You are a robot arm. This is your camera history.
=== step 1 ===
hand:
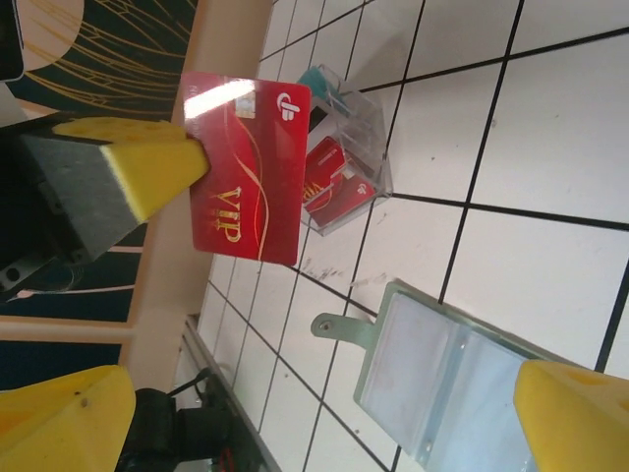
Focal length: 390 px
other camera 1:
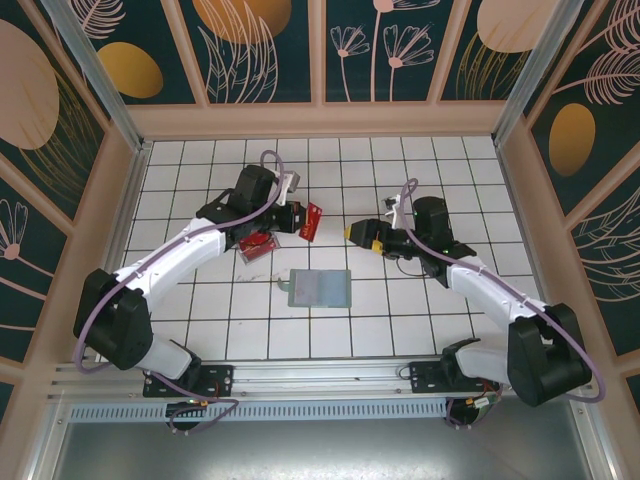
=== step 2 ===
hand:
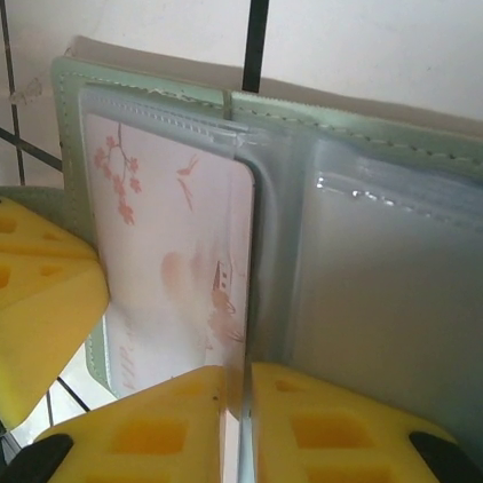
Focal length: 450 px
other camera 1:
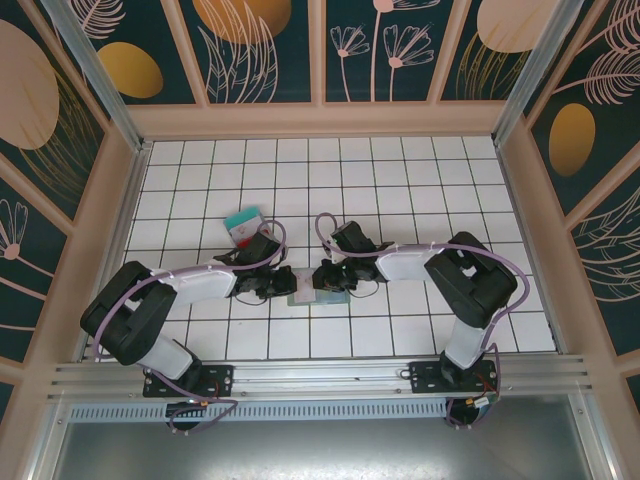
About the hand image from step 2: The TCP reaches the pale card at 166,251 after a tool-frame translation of 1.6 cm left, 2.2 cm up and 1.7 cm forward.
